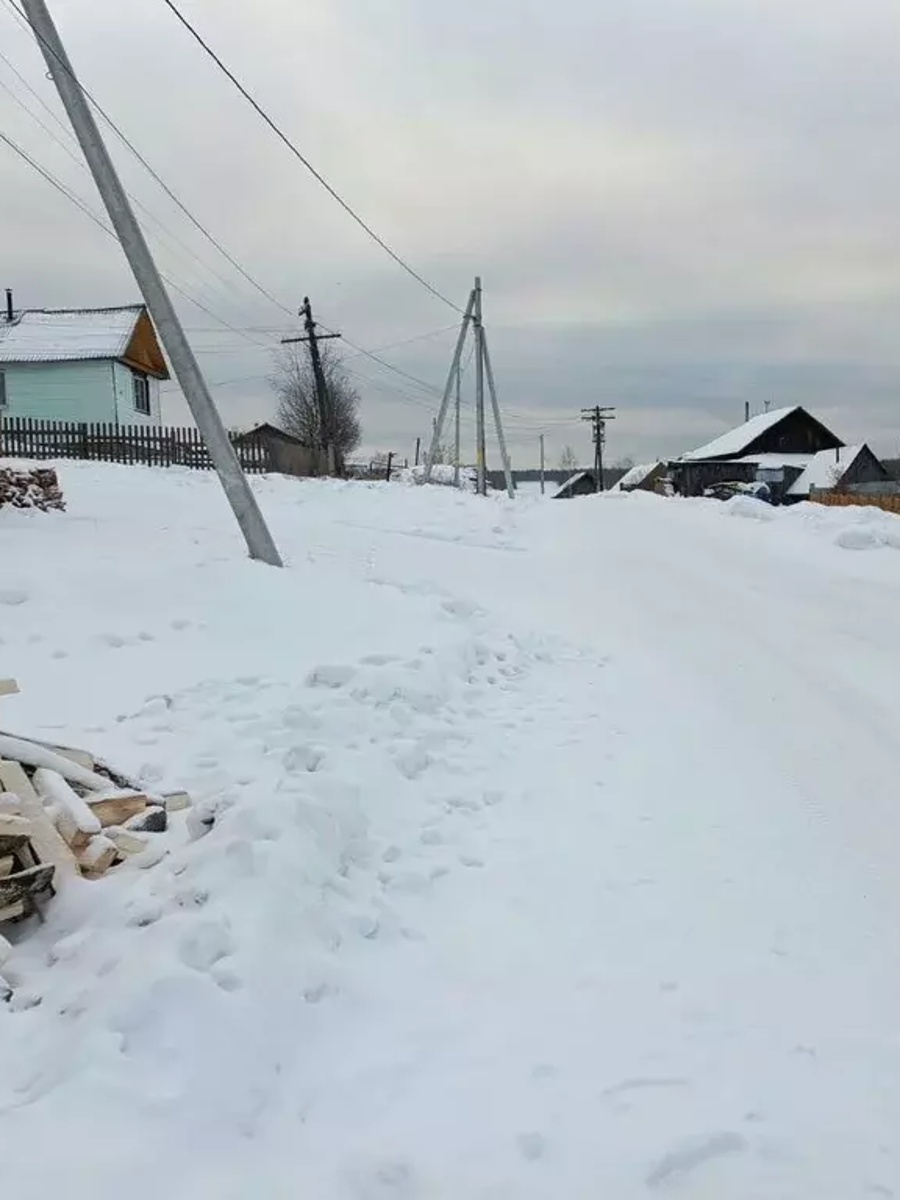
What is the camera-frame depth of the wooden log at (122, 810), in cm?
418.0
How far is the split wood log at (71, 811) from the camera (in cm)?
395.1
